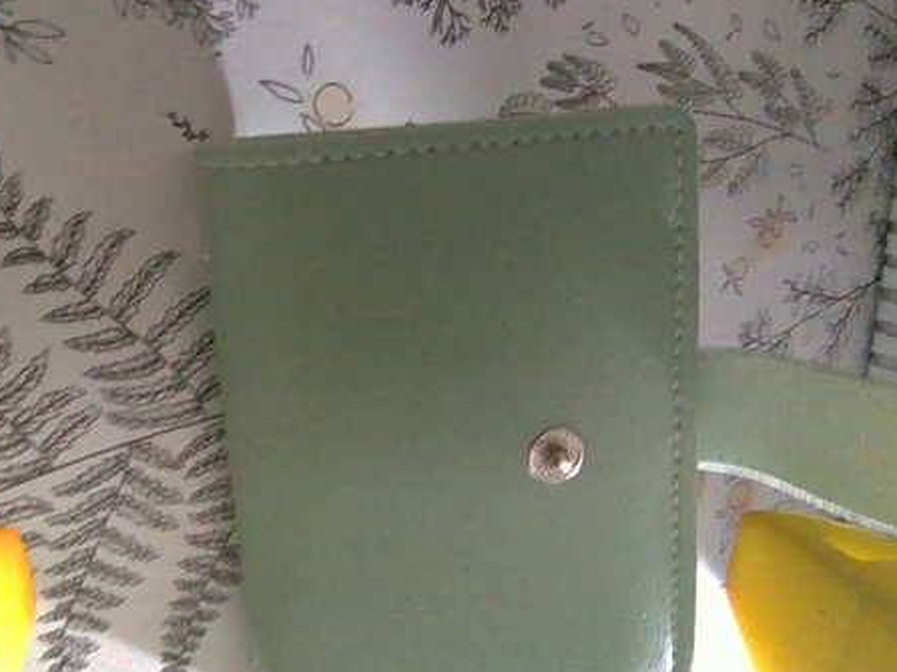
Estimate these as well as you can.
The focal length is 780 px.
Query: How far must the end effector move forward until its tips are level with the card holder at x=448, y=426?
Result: 1.1 inches.
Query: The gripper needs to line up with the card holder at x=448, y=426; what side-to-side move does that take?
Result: 0.4 inches to the right.
